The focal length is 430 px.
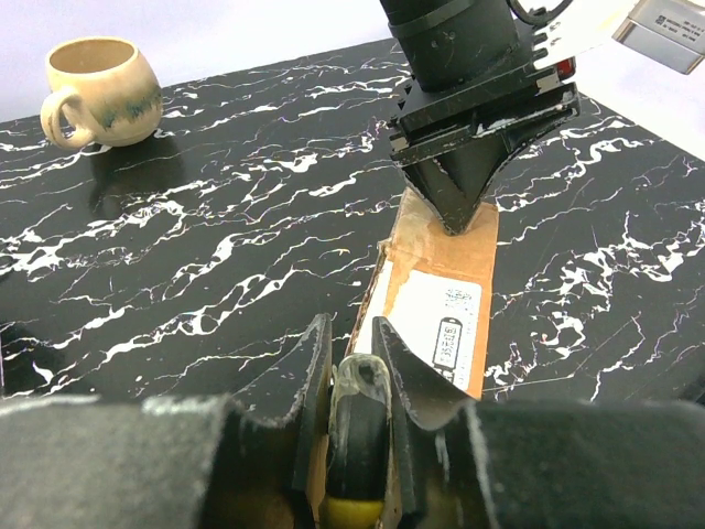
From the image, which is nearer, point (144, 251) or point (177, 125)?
point (144, 251)

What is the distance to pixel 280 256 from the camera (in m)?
0.377

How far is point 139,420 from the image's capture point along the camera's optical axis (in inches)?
1.31

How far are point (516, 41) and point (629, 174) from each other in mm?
337

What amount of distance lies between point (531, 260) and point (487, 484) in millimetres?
383

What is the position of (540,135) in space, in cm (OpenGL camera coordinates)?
(9.5, 6.9, -22.2)

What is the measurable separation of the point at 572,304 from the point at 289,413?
1.119ft

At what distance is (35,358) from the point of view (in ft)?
1.005

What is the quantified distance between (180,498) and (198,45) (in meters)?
0.701

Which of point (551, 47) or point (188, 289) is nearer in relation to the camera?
point (551, 47)

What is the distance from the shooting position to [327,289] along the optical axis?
14.01 inches

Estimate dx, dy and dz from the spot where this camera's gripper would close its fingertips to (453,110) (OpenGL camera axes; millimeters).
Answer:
(52, 102, -75)

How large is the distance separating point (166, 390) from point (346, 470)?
24.5cm

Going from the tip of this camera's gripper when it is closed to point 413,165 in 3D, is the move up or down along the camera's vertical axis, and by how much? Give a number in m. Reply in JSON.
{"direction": "up", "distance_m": 0.081}

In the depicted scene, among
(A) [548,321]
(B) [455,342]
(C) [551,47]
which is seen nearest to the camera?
(C) [551,47]

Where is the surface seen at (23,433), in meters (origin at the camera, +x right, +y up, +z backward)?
(-0.025, -0.013, -0.033)

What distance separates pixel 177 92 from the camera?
0.559 metres

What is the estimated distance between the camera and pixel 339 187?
44.0 cm

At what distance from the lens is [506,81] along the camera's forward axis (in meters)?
0.208

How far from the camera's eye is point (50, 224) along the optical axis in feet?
1.296

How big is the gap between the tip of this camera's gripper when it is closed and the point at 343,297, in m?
0.202

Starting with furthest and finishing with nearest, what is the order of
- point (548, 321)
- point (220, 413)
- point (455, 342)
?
point (548, 321) > point (455, 342) > point (220, 413)

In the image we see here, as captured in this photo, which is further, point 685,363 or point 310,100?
point 310,100

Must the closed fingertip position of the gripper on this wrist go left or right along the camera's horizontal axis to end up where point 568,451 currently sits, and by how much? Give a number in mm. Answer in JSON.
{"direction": "right", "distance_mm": 17}

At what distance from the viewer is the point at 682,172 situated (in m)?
0.478

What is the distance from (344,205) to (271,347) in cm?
16.8

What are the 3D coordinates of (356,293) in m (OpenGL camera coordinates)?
(0.000, -0.020, -0.354)
